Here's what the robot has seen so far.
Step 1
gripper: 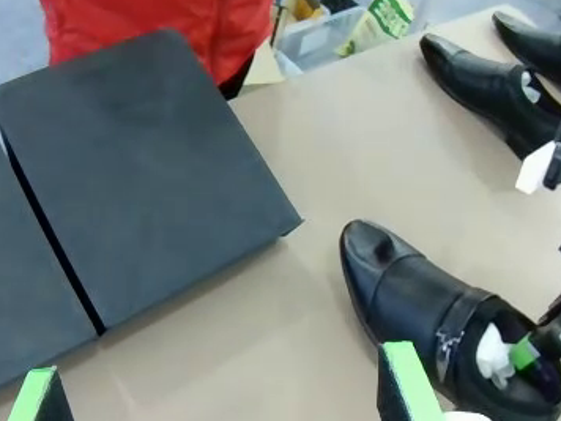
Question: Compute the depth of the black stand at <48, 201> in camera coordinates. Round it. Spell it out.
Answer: forty-six centimetres

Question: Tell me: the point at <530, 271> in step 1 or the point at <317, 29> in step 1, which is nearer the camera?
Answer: the point at <530, 271> in step 1

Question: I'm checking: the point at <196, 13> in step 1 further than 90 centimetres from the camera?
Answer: no

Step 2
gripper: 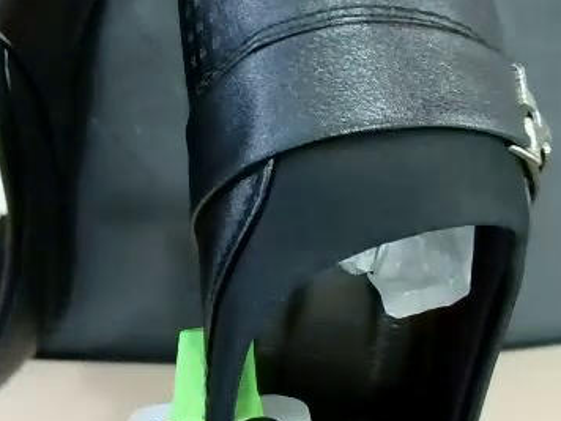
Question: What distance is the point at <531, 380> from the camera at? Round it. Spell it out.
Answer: thirty-two centimetres

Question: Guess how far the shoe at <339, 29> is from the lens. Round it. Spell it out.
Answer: eleven centimetres

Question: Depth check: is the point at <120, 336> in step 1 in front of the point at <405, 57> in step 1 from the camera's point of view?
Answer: yes

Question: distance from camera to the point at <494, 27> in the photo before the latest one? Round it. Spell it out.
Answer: ninety-five centimetres

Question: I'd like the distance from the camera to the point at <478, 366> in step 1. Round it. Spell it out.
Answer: forty-six centimetres

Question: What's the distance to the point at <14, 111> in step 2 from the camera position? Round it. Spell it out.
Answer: sixteen centimetres

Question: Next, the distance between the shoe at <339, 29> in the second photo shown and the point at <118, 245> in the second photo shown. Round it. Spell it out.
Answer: seventeen centimetres

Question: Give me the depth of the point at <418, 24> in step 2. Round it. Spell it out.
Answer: eleven centimetres

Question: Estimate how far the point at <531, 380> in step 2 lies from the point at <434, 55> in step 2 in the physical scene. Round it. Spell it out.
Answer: twenty-eight centimetres

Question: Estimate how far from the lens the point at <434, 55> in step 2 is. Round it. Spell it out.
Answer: eleven centimetres

